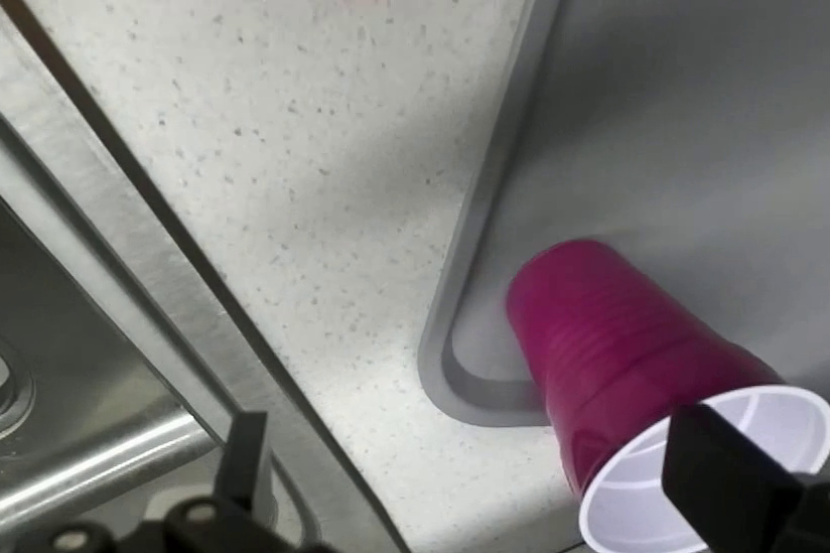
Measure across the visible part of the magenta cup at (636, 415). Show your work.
Actual size ~ 8.0 cm
Edge pixels: (580, 496), (702, 323)
Apparent size = sqrt((702 - 580)**2 + (496 - 323)**2) = 212 px
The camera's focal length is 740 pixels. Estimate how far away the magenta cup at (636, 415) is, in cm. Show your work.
Distance = focal length * actual size / apparent size = 740 * 8.0 / 212 = 27.9 cm
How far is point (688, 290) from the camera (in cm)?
36.5
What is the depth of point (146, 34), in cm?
24.2
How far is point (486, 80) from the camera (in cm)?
27.6
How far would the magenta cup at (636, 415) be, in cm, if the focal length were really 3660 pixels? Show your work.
Distance = focal length * actual size / apparent size = 3660 * 8.0 / 212 = 138.1 cm
